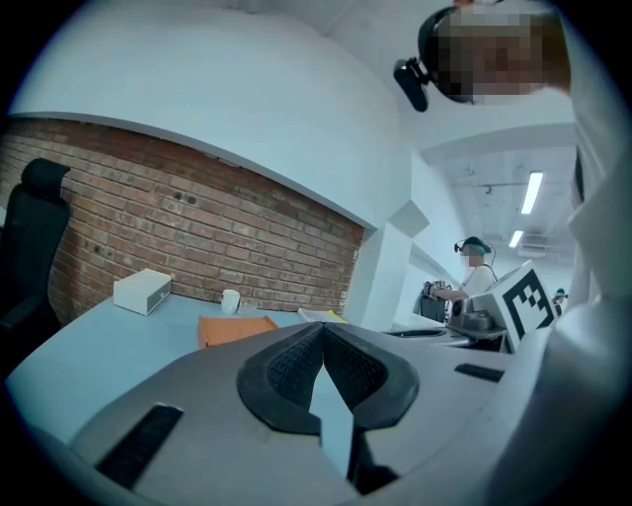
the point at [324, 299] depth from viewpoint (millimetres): 961
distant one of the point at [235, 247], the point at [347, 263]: point at [347, 263]
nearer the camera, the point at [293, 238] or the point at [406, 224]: point at [293, 238]
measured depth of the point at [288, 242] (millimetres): 809
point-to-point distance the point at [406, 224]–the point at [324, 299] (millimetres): 804
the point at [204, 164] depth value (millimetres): 548
